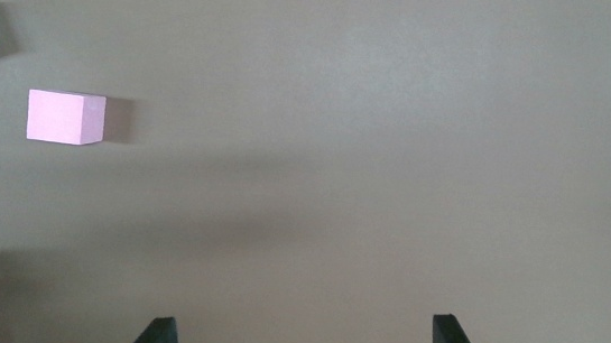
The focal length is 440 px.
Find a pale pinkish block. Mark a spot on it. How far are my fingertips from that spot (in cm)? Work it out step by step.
Where the fingertips would meet: at (307, 321), depth ≈ 16.4 cm
Pale pinkish block: at (62, 117), depth ≈ 50.3 cm
Forward = object depth − fingertip depth = 50.3 − 16.4 = 33.9 cm
Right of the fingertips ≈ -30.9 cm
Down from the fingertips ≈ -11.4 cm
Total distance = √(forward² + right² + down²) = √(33.9² + (-30.9)² + (-11.4)²) = 47.3 cm
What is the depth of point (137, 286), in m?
0.599
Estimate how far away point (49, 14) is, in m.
0.547
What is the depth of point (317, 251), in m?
0.606
